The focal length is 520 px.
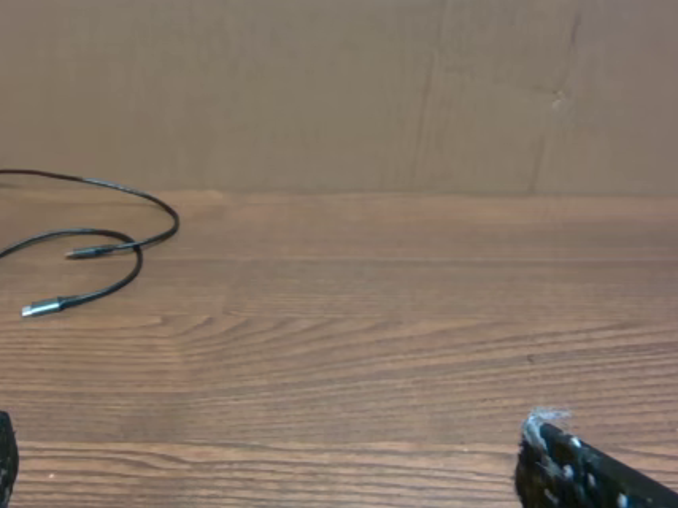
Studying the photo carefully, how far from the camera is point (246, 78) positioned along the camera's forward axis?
0.559m

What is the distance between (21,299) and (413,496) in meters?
0.334

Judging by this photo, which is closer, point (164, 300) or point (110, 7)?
point (164, 300)

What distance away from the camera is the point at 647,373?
381 millimetres

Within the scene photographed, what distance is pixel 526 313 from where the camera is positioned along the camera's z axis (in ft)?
1.420

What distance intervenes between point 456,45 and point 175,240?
36.0 cm

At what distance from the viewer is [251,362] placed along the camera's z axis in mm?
354

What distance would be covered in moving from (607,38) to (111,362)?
0.586 metres

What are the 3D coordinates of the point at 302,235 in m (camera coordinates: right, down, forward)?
(-0.038, -0.018, 0.525)

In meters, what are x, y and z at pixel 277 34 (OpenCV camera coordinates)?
(-0.066, -0.232, 0.542)

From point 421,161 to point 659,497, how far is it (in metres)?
0.576

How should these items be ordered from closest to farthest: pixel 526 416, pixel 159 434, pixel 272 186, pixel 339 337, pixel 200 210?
1. pixel 159 434
2. pixel 526 416
3. pixel 339 337
4. pixel 200 210
5. pixel 272 186

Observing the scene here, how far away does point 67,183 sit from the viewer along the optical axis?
1.938 feet

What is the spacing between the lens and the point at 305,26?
541mm

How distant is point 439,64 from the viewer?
57.6cm

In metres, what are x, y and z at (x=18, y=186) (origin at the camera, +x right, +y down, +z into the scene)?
(-0.390, -0.083, 0.584)

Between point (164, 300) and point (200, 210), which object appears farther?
point (200, 210)

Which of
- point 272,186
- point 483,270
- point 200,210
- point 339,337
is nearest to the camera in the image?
point 339,337

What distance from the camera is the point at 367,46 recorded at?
558mm

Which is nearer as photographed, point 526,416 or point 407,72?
point 526,416

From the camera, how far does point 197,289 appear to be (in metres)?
0.425

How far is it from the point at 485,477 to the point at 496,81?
17.40 inches

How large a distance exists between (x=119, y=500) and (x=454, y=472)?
181 millimetres
